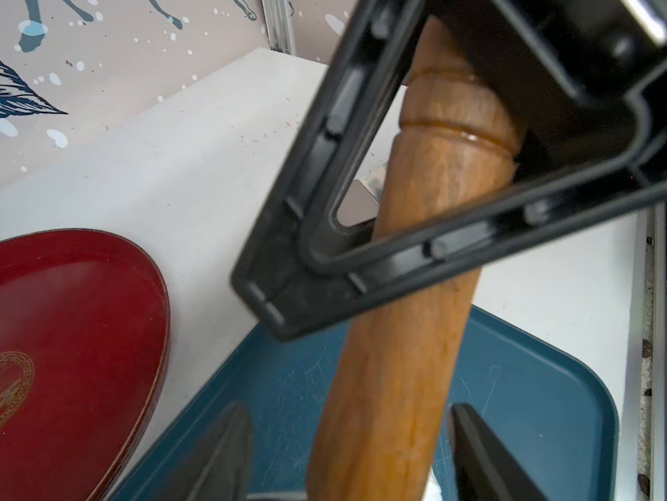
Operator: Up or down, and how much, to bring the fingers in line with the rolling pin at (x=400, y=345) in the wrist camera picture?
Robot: up: 0.036 m
